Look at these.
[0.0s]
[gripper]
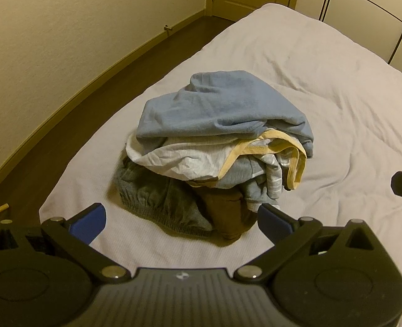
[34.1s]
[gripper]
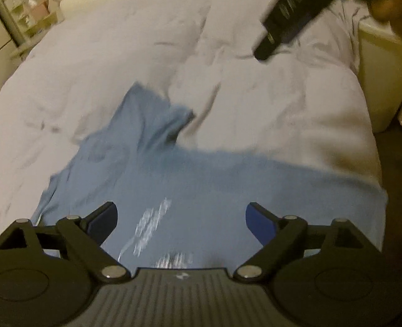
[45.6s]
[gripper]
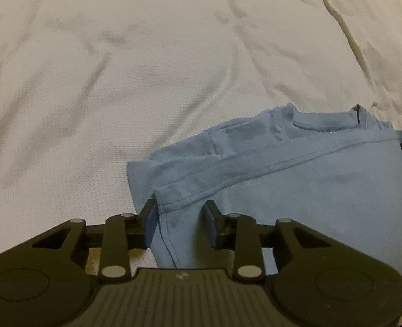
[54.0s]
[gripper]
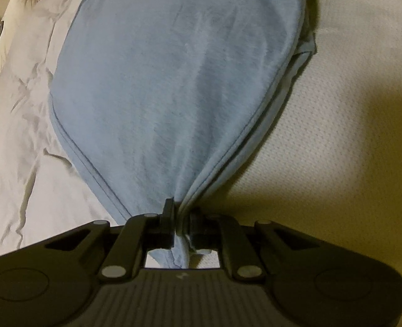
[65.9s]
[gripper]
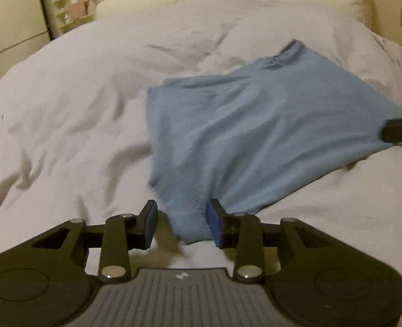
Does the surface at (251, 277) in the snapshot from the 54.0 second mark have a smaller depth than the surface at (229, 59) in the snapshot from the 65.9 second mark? yes
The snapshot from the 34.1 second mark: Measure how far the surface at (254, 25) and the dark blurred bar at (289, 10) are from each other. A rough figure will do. about 444 millimeters
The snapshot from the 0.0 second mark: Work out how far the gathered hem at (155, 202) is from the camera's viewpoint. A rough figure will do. about 342 millimeters
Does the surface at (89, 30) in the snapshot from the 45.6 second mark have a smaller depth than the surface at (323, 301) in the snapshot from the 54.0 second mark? no
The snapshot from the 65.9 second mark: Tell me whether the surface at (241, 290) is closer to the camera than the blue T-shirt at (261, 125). yes
